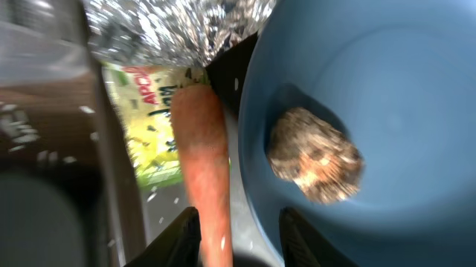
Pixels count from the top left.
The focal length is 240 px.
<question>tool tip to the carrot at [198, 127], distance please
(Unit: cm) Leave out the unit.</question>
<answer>4.8</answer>
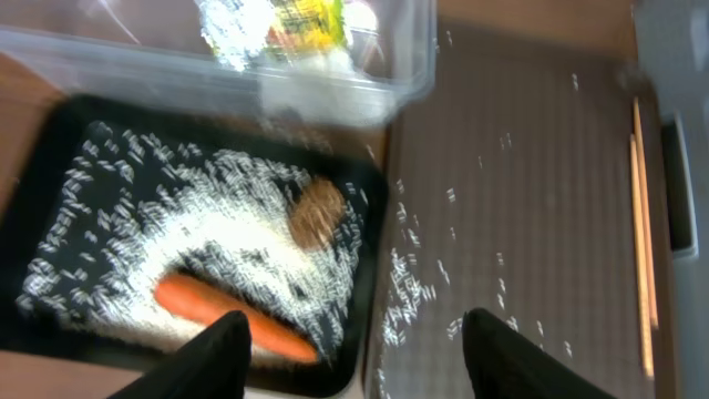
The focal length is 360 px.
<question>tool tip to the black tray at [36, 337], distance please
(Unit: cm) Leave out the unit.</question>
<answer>30.9</answer>
